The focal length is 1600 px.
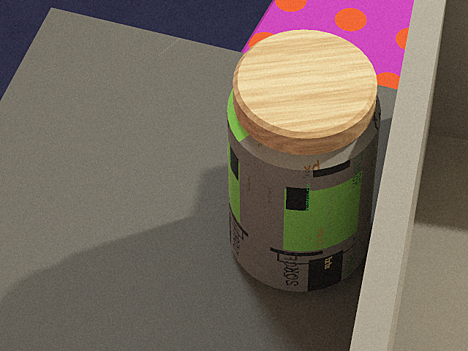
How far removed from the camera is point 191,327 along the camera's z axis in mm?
747

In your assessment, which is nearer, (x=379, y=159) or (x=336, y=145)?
(x=336, y=145)

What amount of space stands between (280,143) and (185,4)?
4.466 ft

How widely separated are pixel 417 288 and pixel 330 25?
0.177 m

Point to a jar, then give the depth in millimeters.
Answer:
(302,159), 678 millimeters

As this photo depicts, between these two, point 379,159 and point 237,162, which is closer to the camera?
point 237,162

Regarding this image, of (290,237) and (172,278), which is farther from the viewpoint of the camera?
(172,278)

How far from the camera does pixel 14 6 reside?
201.6cm

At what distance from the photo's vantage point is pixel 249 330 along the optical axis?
746 mm

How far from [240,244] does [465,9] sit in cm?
15.0

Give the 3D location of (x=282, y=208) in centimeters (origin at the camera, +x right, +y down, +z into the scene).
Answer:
(2.1, 1.5, 70.3)

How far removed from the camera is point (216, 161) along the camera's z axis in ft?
2.650

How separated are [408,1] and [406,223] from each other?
26.8 centimetres

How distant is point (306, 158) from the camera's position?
67.8 cm

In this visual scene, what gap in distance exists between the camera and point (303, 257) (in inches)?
28.73

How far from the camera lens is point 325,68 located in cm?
68.7

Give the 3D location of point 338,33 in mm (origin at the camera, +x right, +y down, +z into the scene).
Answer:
(56, -76, 861)

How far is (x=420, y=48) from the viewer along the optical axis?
69.2 cm
